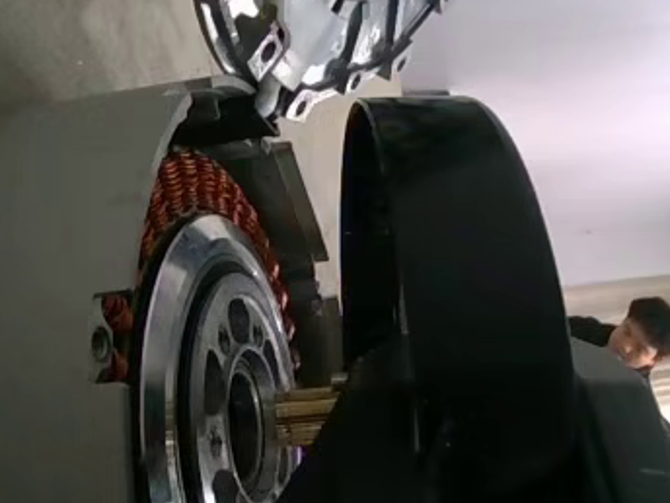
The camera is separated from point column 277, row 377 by 12 centimeters.
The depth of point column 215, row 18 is 10 centimeters.
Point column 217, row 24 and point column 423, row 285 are 5 centimeters apart.
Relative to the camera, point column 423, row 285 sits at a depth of 7 centimeters.
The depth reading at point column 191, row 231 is 10 centimeters.
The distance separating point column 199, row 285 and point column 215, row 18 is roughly 3 centimeters.
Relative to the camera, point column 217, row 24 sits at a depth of 10 centimeters.
